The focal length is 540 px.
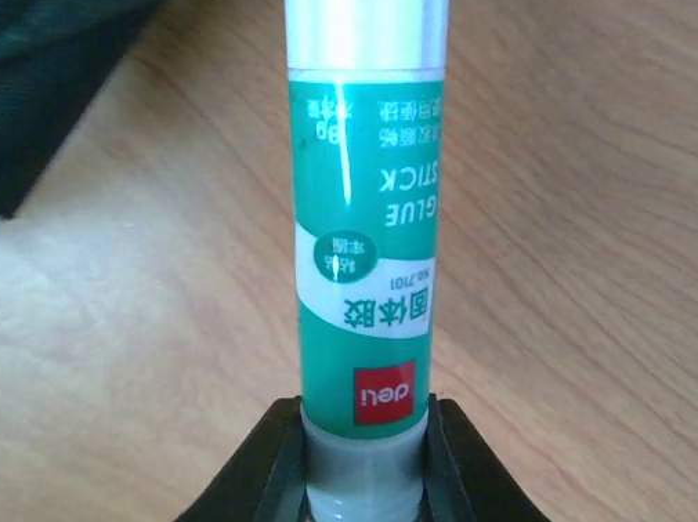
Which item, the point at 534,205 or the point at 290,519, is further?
the point at 534,205

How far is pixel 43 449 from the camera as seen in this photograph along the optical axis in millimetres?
149

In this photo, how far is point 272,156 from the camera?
126 millimetres

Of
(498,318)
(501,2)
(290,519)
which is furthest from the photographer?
(498,318)

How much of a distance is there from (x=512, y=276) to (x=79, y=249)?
10.8 cm

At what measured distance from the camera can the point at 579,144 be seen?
128 mm

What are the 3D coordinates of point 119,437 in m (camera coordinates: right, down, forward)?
(-0.062, 0.048, 0.149)

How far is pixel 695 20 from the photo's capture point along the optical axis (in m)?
0.120

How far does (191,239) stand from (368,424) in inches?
2.82

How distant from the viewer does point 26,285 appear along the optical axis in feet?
0.441

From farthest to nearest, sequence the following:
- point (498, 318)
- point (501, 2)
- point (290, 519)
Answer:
point (498, 318)
point (501, 2)
point (290, 519)

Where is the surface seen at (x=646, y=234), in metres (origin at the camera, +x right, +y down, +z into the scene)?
(0.076, -0.007, 0.136)

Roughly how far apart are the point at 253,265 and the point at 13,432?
0.266 ft

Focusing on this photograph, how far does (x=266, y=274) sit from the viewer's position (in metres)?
0.136

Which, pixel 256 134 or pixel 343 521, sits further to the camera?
pixel 256 134

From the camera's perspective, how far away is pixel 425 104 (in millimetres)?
67

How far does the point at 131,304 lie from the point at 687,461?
0.532ft

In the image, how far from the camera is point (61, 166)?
125mm

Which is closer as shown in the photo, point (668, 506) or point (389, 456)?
point (389, 456)

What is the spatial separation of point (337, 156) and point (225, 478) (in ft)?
0.135

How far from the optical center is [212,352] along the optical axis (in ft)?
0.465

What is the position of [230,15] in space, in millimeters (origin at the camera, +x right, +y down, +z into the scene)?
(-26, -54, 116)
